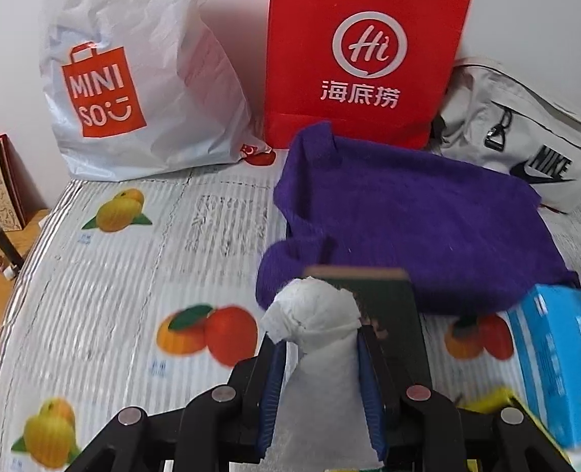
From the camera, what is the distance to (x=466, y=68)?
1.114 feet

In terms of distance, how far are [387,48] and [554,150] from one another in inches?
11.63

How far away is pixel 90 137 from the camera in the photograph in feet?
0.91

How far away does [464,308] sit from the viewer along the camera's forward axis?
0.812 ft

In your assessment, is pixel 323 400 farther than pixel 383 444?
Yes

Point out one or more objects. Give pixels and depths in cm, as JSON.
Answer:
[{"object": "crumpled white tissue", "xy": [314, 349], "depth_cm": 10.9}, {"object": "purple towel", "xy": [406, 227], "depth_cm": 32.3}, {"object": "dark green box", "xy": [386, 309], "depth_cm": 19.0}, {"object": "red paper bag", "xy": [360, 49], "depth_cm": 30.2}, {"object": "white plastic bag", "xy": [131, 69], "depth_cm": 22.3}, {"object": "fruit-print table cover", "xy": [131, 298], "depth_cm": 24.9}]

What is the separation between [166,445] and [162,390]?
0.543 feet

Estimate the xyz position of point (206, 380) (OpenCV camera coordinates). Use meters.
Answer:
(-0.065, 0.106, 0.210)

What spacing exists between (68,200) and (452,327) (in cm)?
45.5

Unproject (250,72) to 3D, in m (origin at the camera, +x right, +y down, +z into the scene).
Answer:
(-0.063, -0.240, 0.412)

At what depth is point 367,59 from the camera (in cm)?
31.1

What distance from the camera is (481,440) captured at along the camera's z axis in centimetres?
5.3

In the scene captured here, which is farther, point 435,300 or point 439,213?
point 439,213

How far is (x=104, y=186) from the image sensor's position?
338 millimetres

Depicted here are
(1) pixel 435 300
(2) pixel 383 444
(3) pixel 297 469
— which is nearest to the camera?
(2) pixel 383 444

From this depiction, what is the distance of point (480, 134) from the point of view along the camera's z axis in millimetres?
361

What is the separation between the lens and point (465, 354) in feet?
0.76

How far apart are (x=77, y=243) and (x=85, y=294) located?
70 mm
